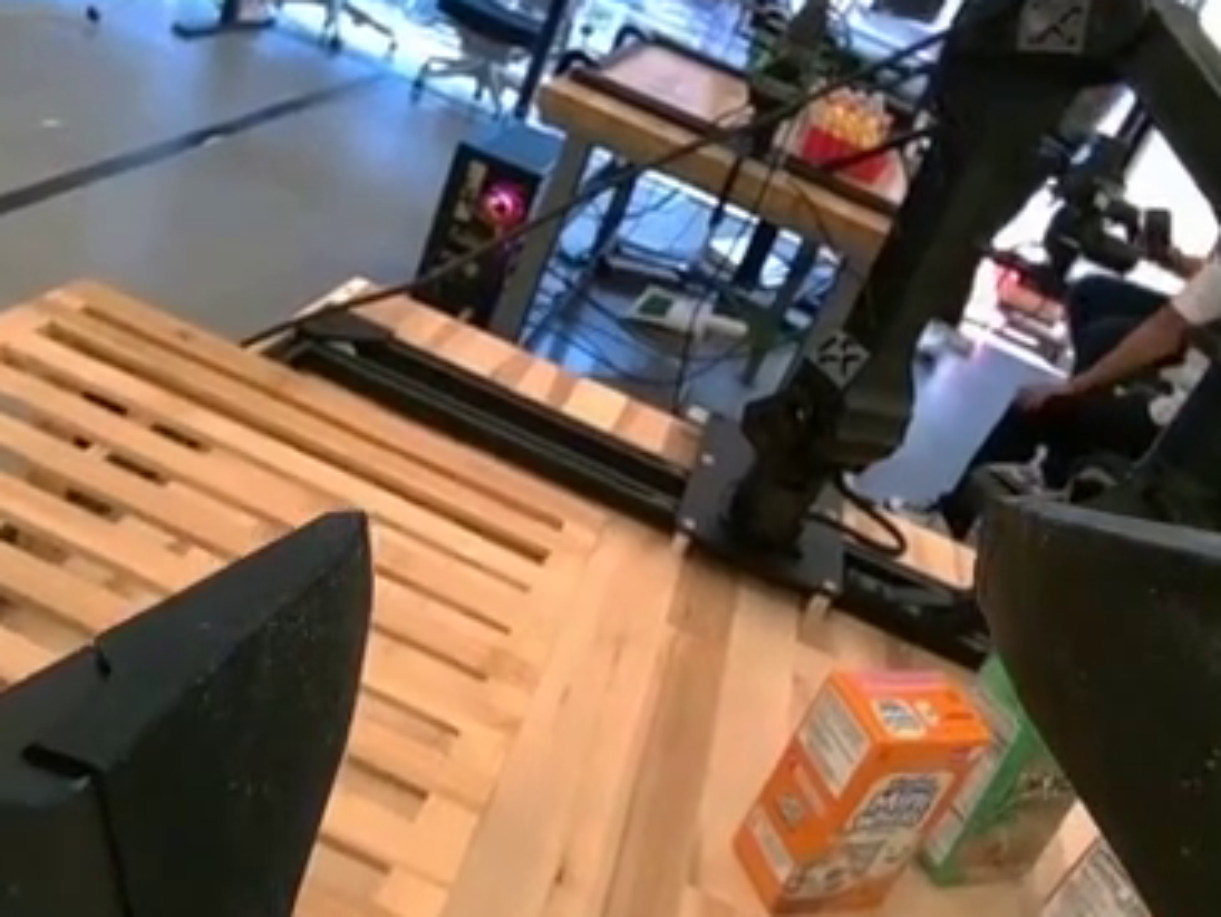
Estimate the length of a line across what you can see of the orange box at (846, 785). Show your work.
True span ≈ 7.7 cm
Opposite edges: (787, 749), (921, 832)
Span in pixels = sqrt((921 - 787)^2 + (832 - 749)^2) = 158 px
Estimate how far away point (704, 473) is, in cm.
80.3
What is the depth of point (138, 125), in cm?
324.3
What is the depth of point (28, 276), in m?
2.340
